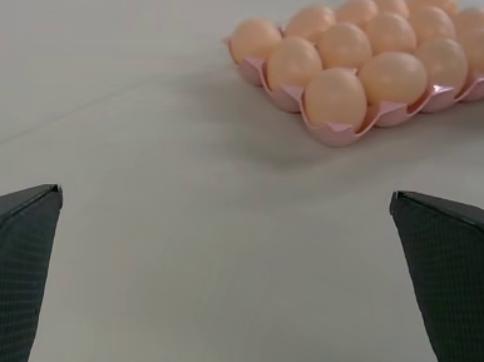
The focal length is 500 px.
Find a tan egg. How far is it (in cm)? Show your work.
Location: (345, 46)
Edge pixels: (317, 46), (370, 46)
Size in pixels = 370 - 317 = 53 px
Physical size ≈ 3.5 cm
Depth = focal length · physical size / size in pixels = 500 · 3.5 / 53 = 33.0 cm
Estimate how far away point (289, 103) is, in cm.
32.5
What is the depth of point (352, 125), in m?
0.302
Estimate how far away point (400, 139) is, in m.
0.321
